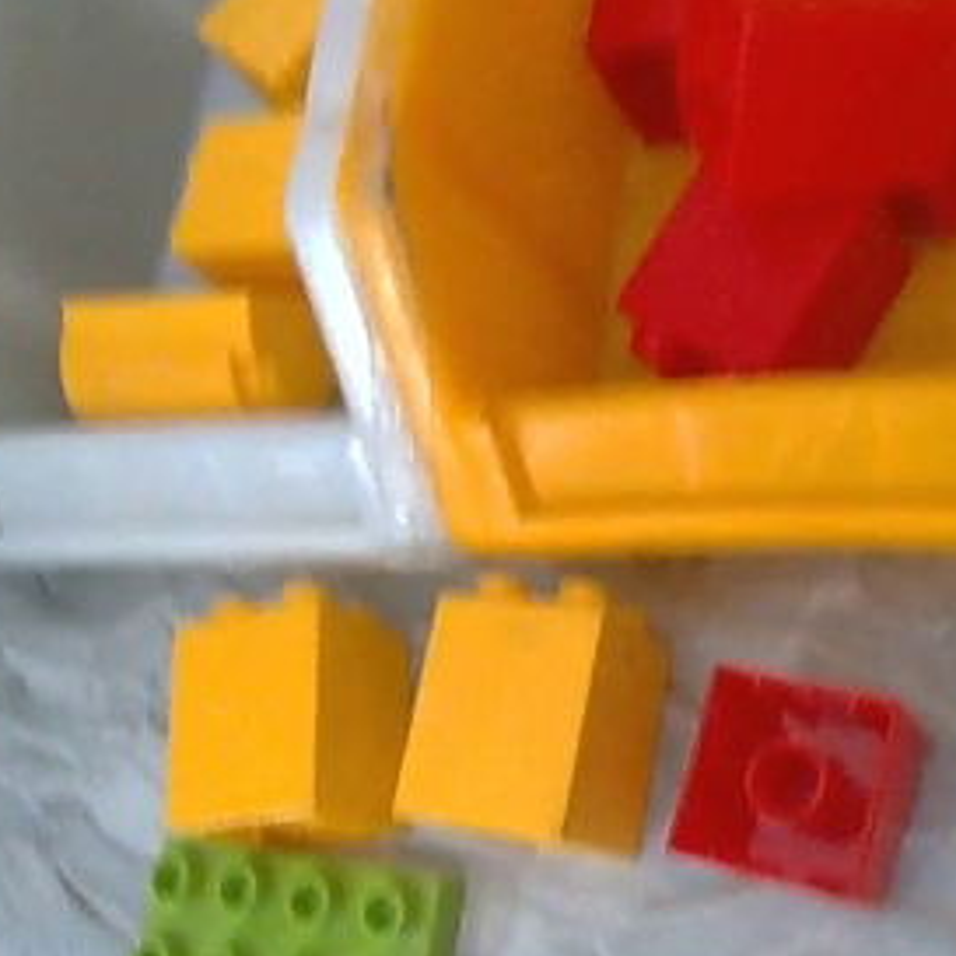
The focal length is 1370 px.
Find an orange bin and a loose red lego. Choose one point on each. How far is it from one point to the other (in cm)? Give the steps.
Orange bin: at (800, 460), depth ≈ 20.9 cm
Loose red lego: at (796, 779), depth ≈ 21.6 cm
Offset across the image ≈ 5.0 cm
Depth offset = 21.6 - 20.9 = 0.7 cm
Straight-line distance = √(offset across the image² + depth offset²) = √(5.0² + 0.7²) = 5.0 cm
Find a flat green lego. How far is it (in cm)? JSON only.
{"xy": [295, 940], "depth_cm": 24.9}
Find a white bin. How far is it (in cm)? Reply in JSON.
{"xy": [152, 485], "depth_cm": 25.5}
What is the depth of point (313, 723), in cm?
23.6
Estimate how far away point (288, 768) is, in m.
0.235
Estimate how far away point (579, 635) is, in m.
0.223
